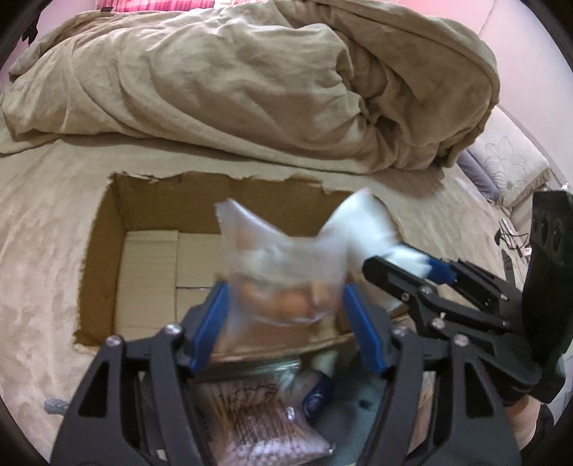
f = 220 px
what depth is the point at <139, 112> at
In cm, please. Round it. 21 cm
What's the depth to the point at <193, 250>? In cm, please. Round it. 18 cm
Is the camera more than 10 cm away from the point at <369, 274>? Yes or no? yes
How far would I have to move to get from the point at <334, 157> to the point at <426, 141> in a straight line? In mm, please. 208 mm
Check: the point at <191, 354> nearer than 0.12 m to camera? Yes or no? yes
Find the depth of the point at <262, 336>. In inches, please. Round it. 6 in
